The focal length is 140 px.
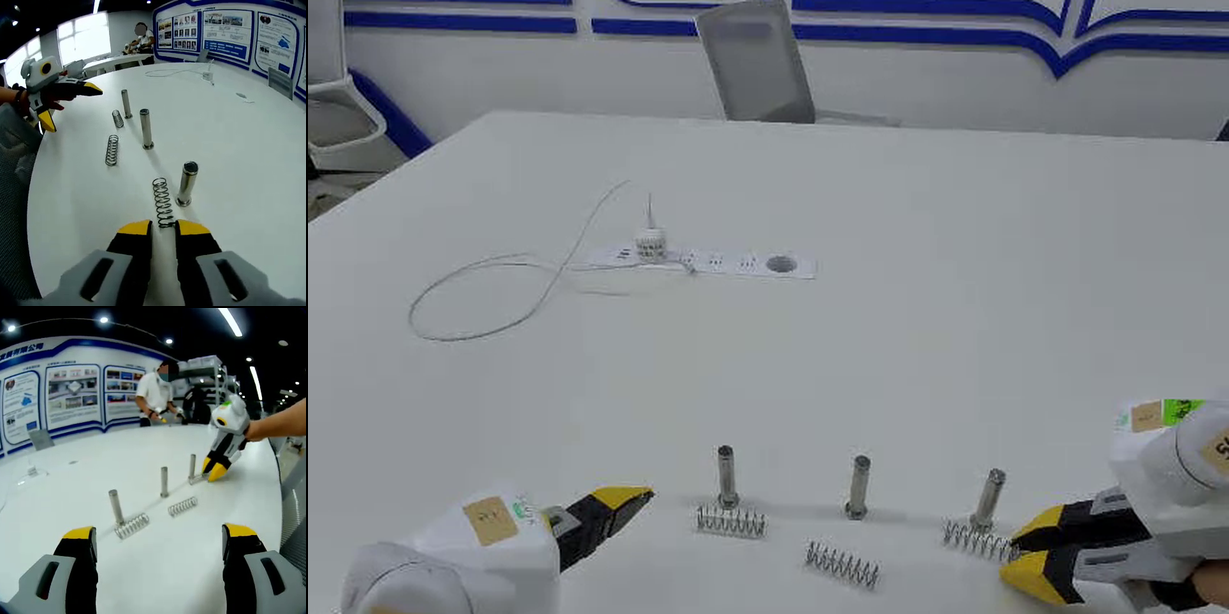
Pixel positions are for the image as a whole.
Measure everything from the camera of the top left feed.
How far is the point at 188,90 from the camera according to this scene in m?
0.36

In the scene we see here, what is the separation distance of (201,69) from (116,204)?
842 mm

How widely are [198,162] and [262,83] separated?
2238 mm

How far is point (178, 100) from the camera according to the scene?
309mm

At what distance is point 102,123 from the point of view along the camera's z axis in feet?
0.85

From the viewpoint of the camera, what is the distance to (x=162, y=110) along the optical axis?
0.28 m

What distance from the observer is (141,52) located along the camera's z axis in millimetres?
2157

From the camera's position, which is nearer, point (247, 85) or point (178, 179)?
point (178, 179)

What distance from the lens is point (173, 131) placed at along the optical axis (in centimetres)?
22.0

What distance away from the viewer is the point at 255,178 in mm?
141

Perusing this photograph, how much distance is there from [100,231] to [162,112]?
23.6 centimetres

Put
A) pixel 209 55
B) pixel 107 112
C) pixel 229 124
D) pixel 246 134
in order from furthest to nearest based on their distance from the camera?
pixel 209 55, pixel 107 112, pixel 229 124, pixel 246 134

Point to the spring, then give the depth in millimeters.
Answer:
[162,200], 137 millimeters

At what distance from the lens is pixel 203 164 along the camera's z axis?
0.548ft

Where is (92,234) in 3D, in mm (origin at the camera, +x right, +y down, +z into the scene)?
(-66, 85, 112)

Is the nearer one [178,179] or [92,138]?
[178,179]

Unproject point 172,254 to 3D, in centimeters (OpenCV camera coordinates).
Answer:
(1.6, 9.2, 9.6)

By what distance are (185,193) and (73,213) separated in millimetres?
133
